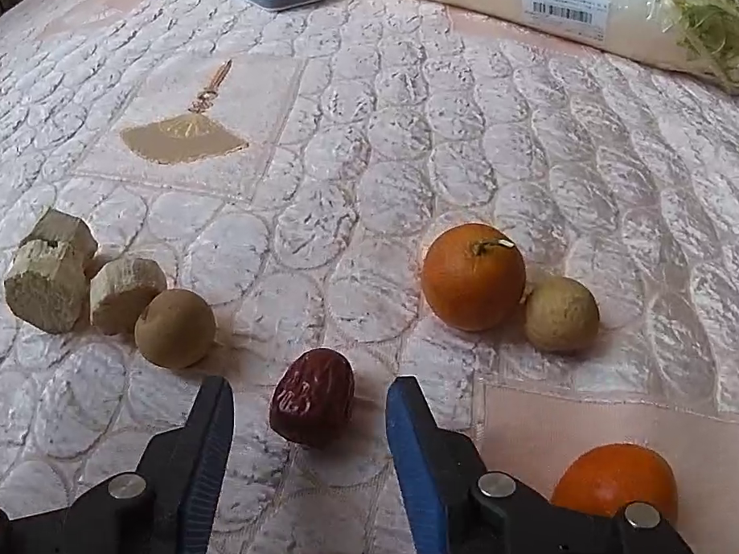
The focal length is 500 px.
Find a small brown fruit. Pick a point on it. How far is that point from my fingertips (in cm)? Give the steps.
Where the fingertips would meet: at (304, 403), depth ≈ 12.9 cm
Small brown fruit: at (312, 400), depth ≈ 12.5 cm
Ahead = object depth - fingertip depth = 12.5 - 12.9 = -0.4 cm
Right of the fingertips ≈ 0.2 cm
Down from the fingertips ≈ -0.2 cm
Total distance = √(ahead² + right² + down²) = √((-0.4)² + 0.2² + (-0.2)²) = 0.5 cm
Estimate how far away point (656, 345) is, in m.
0.136
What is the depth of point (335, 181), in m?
0.206
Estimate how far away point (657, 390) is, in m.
0.126
